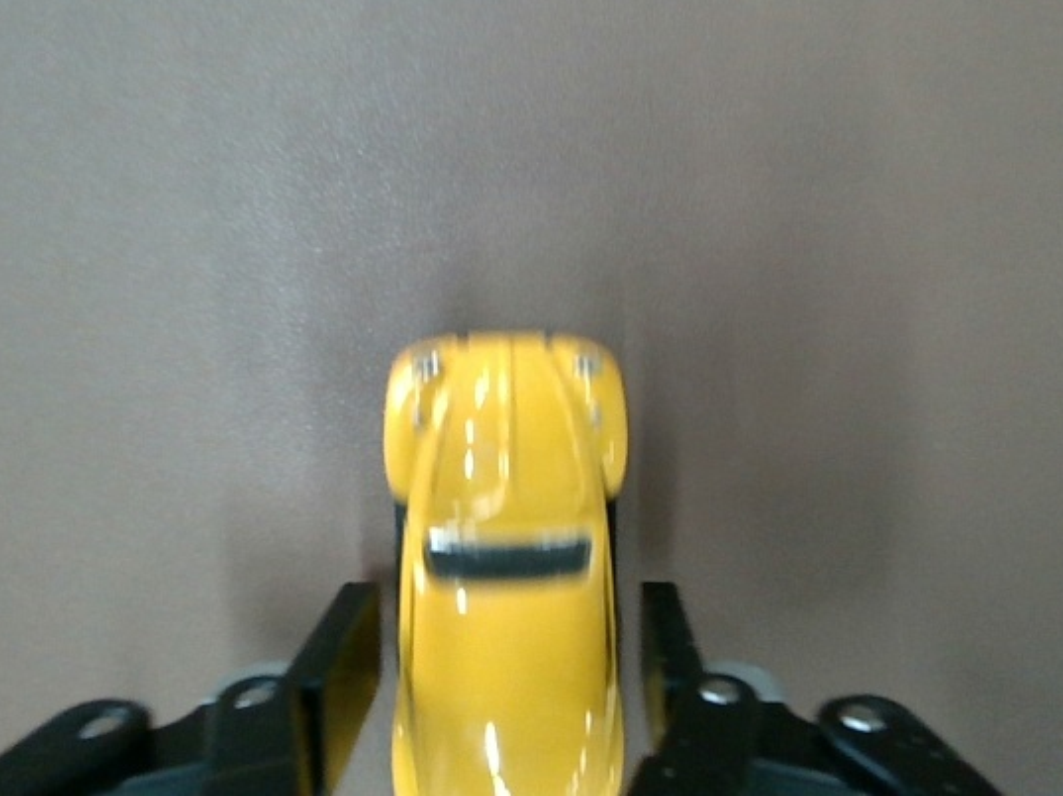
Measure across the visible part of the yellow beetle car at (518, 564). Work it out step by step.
True size ≈ 3.6 cm
Edges: (398, 564), (612, 564)
Size in pixels = 612 - 398 = 214 px
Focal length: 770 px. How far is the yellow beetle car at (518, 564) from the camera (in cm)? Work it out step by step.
Distance from the camera = focal length × true size / size in pixels = 770 × 3.6 / 214 = 13.0 cm
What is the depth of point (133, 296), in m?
0.158
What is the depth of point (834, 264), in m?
0.169
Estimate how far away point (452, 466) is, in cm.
13.0
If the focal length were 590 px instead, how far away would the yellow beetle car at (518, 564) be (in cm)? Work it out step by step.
Distance from the camera = focal length × true size / size in pixels = 590 × 3.6 / 214 = 9.9 cm
